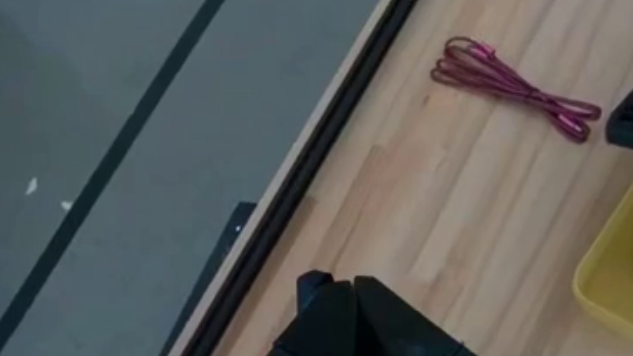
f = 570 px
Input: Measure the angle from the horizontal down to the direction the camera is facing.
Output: Approx. 62°.
